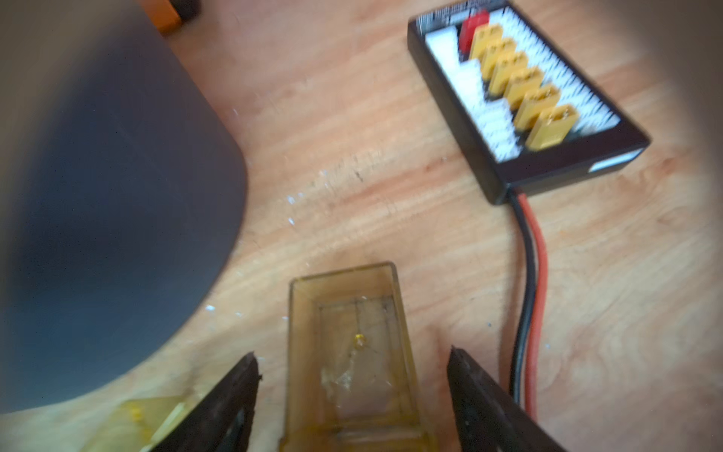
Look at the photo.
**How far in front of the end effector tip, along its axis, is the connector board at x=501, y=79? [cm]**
9.8 cm more.

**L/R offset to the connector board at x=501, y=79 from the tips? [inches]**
Roughly 3.2 in to the right for the connector board at x=501, y=79.

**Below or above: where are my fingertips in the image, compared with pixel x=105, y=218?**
The fingertips appear below pixel x=105, y=218 in the image.

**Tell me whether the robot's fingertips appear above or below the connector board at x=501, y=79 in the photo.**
The robot's fingertips appear below the connector board at x=501, y=79 in the photo.

